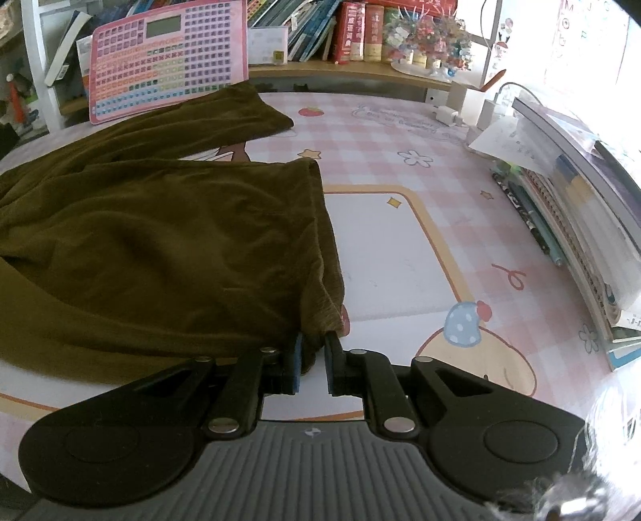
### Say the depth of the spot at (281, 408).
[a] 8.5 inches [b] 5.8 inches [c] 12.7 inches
[b]

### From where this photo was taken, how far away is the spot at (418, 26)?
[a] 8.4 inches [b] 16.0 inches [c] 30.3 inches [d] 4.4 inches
[b]

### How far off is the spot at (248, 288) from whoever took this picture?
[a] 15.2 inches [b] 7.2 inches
[b]

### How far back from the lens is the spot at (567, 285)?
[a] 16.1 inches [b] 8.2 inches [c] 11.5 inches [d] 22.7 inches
[b]

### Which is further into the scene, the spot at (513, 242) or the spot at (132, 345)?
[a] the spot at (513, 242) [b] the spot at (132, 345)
[a]

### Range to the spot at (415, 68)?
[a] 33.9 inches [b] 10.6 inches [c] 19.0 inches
[c]

